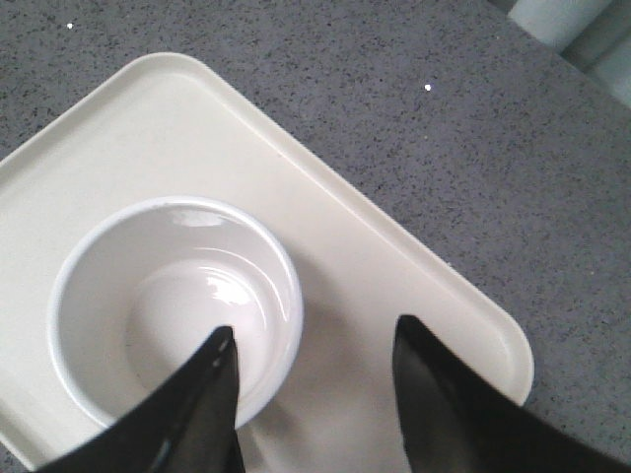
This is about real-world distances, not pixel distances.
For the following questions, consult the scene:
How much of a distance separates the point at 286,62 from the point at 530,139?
0.592ft

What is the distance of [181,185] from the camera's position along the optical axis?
29.4cm

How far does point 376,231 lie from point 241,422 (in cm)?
15.7

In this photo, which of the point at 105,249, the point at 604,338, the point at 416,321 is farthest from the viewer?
the point at 604,338

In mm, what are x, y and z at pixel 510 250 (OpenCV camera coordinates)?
(128, 17, 315)

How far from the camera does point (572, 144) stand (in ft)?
1.150

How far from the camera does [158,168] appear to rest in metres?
0.296

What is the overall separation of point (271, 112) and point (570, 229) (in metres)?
0.214

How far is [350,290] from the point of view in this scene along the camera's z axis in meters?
0.290

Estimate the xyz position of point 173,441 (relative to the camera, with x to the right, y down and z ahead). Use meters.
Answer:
(-0.019, 0.030, 0.068)

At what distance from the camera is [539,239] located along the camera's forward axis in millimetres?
320

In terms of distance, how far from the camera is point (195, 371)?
0.090m

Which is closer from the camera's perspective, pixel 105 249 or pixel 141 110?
pixel 105 249

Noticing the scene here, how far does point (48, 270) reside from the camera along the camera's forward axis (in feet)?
0.882

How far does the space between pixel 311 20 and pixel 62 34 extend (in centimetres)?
16.6

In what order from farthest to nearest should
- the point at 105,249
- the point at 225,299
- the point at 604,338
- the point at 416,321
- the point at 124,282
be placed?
1. the point at 604,338
2. the point at 225,299
3. the point at 124,282
4. the point at 105,249
5. the point at 416,321

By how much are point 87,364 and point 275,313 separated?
9.7cm

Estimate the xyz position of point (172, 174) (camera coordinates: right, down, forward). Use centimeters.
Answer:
(-8.5, -3.1, 29.6)

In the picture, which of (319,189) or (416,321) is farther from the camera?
(319,189)

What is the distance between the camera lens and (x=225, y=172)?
30.1cm

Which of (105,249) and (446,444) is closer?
(446,444)

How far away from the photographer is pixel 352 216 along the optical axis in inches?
11.95

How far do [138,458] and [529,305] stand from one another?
288 mm
